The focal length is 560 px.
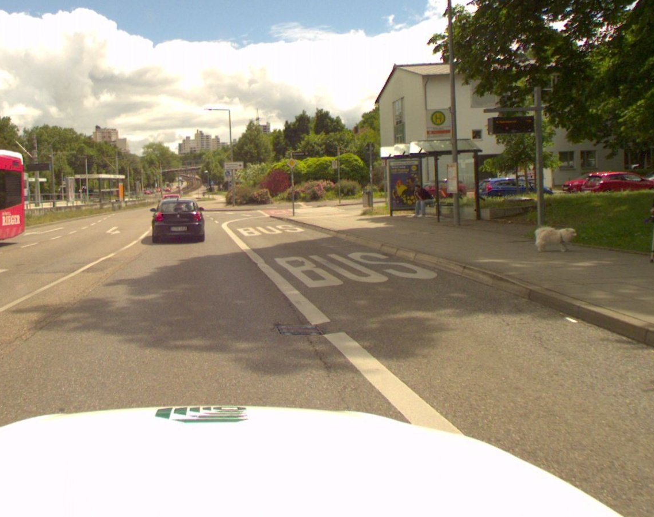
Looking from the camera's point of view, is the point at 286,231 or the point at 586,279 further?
the point at 286,231

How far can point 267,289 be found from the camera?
903cm

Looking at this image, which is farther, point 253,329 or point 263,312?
point 263,312

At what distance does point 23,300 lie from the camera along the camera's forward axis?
7553 mm

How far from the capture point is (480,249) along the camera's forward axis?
1184 cm

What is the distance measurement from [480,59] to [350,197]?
2691cm

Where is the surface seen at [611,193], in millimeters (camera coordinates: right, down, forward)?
(8757, -2192, 20548)

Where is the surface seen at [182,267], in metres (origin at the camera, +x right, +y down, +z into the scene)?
(-2.97, 0.22, 11.12)

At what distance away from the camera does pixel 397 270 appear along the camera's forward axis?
10.5m

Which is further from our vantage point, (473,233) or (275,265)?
(473,233)

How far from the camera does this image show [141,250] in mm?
14880

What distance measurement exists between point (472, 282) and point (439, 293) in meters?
0.72

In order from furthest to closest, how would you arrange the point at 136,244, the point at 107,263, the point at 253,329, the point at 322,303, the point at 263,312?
the point at 136,244 → the point at 107,263 → the point at 322,303 → the point at 263,312 → the point at 253,329

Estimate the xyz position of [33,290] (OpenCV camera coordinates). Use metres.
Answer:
(-4.74, 0.57, 8.35)

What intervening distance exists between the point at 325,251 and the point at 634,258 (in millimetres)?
6016

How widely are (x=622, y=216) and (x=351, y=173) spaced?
140ft

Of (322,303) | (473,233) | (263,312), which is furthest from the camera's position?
(473,233)

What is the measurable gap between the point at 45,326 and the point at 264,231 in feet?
48.2

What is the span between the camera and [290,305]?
25.7 feet

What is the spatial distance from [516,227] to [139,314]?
1166cm

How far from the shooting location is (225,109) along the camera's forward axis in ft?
147

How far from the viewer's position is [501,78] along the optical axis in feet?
68.5

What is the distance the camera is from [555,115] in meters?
21.3
